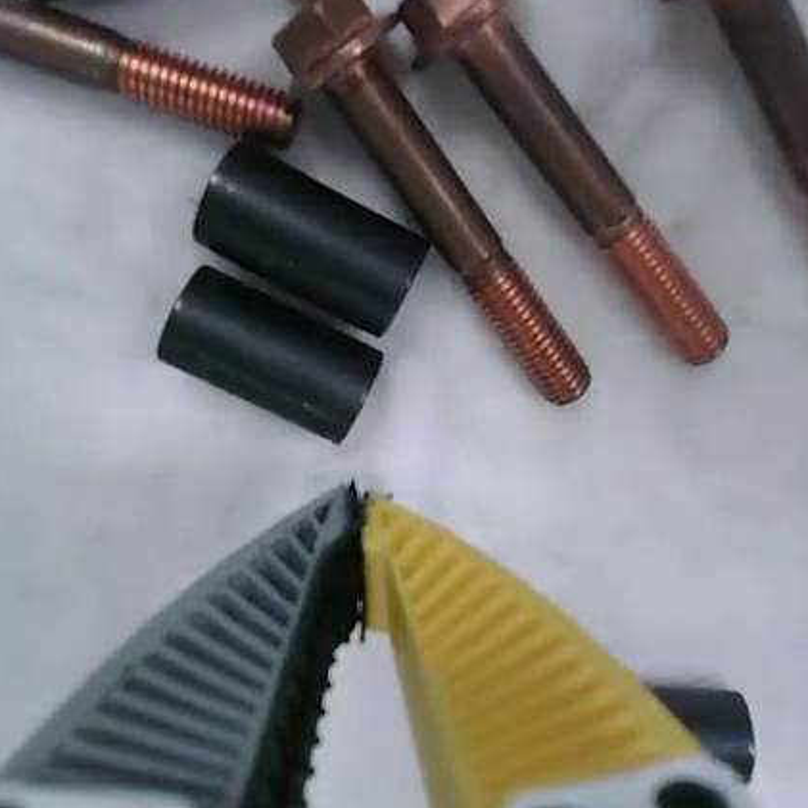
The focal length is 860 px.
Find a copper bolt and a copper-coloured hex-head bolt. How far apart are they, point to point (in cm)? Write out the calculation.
Copper bolt: at (455, 14), depth ≈ 12.5 cm
Copper-coloured hex-head bolt: at (329, 43), depth ≈ 13.0 cm
Gap in the image plane ≈ 1.9 cm
Depth gap = 13.0 − 12.5 = 0.5 cm
Distance = √(gap in the image plane² + depth gap²) = √(1.9² + 0.5²) = 2.0 cm
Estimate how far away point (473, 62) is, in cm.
13.1
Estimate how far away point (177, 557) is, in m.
0.178
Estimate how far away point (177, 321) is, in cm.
14.5
